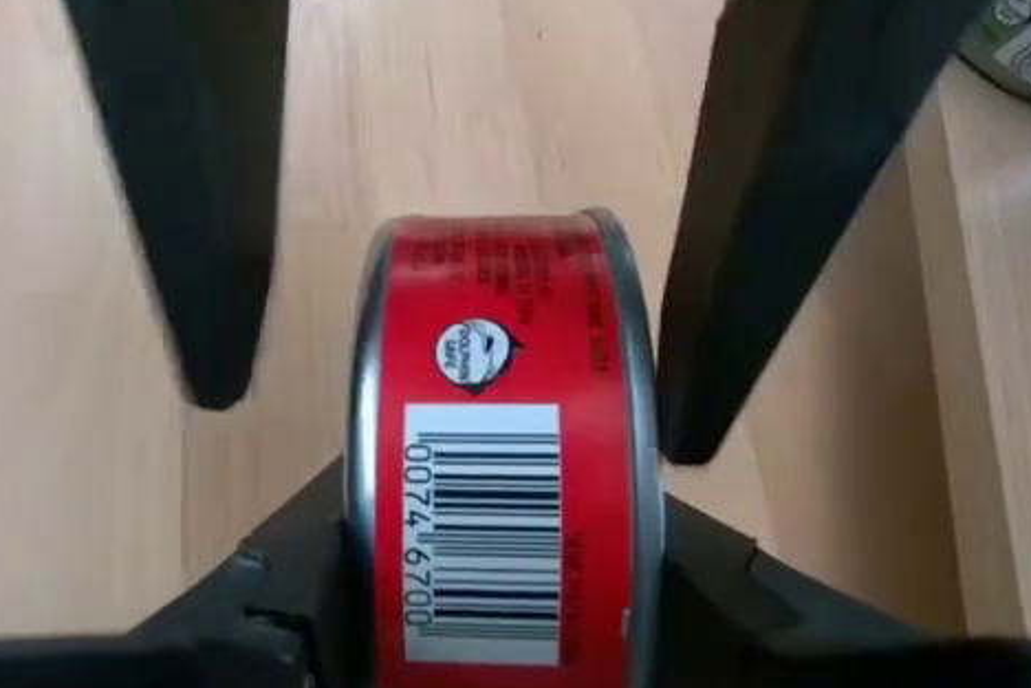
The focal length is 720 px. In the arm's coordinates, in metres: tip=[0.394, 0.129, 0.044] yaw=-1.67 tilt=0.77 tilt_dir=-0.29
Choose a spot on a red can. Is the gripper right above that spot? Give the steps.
Red can: pixel (503, 497)
Spot straight below the gripper: (481, 487)
Error right in the picture ≈ -0.008 m, after correcting for the viewing angle (in raw pixels, the point is right of the landing spot)
Error up in the picture ≈ -0.010 m
Picture right, in the arm's axes = (cos(yaw), sin(yaw)) = (cos(-1.67), sin(-1.67)) = (-0.099, -0.995)
Picture up, in the arm's axes = (-sin(yaw), cos(yaw)) = (0.995, -0.099)
Move = error right × picture right + error up × picture up = -0.008 × (-0.099, -0.995) + (-0.010) × (0.995, -0.099) = (-0.009, 0.009) m
New position = tip + move = (0.394, 0.129) + (-0.009, 0.009) = (0.385, 0.138) m
Distance to move = √((-0.009)² + 0.009²) = 0.013 m
Lined up (within 0.02 m)? 0.013 < 0.02, so yes
